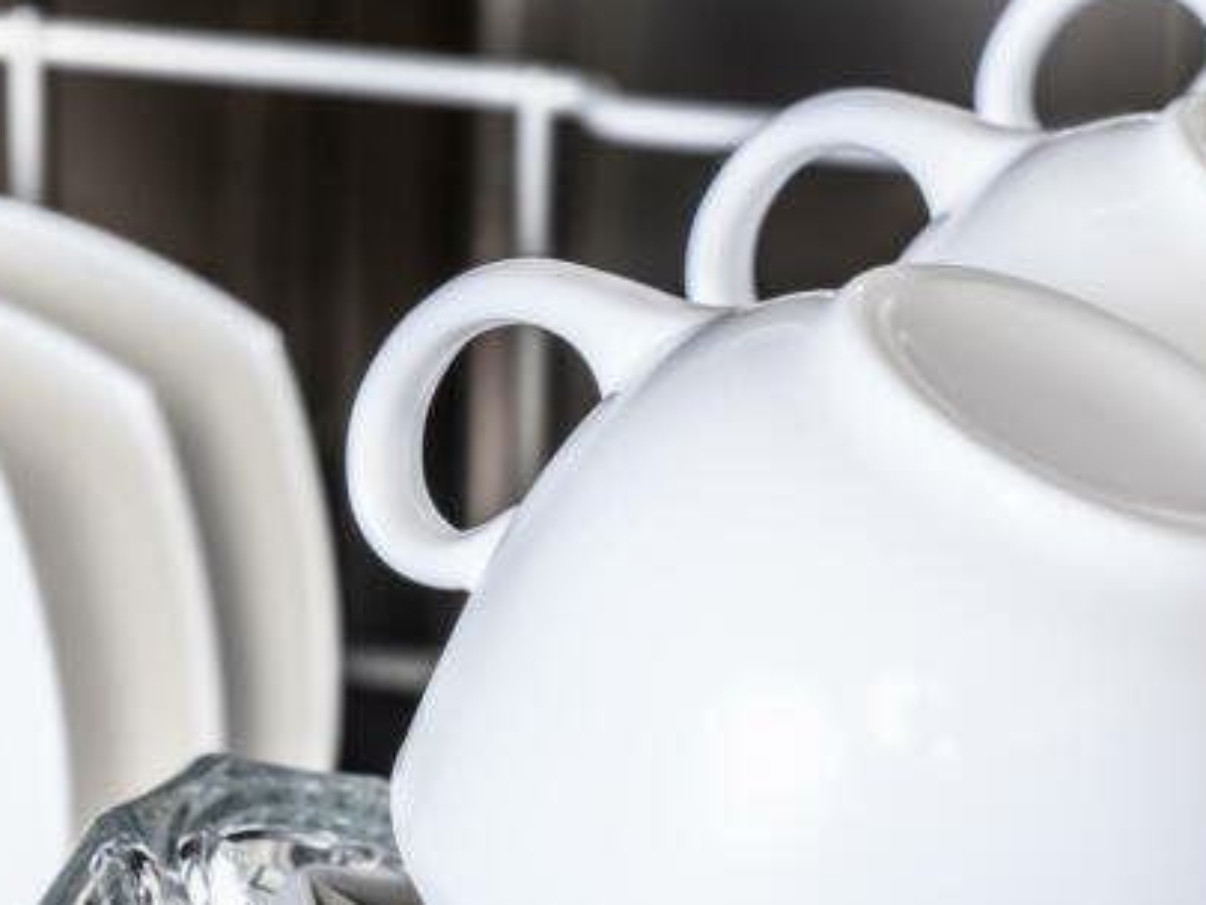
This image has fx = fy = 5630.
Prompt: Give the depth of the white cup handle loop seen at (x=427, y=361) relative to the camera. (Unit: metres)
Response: 0.609

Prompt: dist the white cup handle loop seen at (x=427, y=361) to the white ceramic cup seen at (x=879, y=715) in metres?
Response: 0.089

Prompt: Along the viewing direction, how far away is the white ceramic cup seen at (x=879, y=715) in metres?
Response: 0.541

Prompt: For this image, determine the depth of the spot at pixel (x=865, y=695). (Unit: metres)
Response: 0.542

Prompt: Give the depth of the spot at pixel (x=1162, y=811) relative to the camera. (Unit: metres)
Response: 0.544

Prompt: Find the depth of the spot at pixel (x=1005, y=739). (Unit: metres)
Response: 0.539

